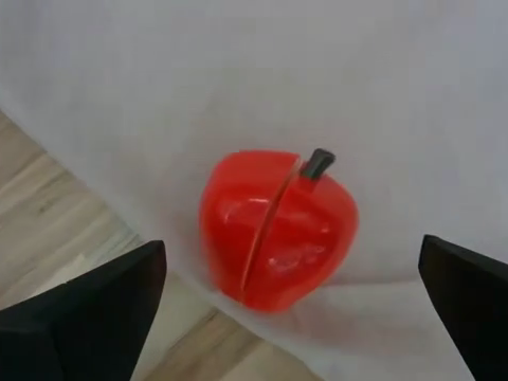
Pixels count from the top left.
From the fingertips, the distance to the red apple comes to 1.3 cm.
